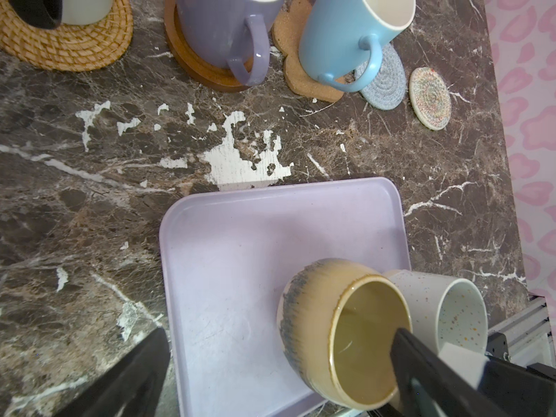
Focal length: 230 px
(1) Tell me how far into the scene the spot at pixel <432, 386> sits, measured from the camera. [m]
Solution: Depth: 0.070 metres.
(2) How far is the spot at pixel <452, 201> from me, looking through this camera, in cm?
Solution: 41.0 centimetres.
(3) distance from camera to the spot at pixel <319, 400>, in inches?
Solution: Looks like 9.9 inches.
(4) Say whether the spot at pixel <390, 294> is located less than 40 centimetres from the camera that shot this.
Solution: Yes
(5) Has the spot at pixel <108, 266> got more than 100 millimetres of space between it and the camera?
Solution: Yes
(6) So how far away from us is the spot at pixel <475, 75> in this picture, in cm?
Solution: Approximately 49.1 centimetres.
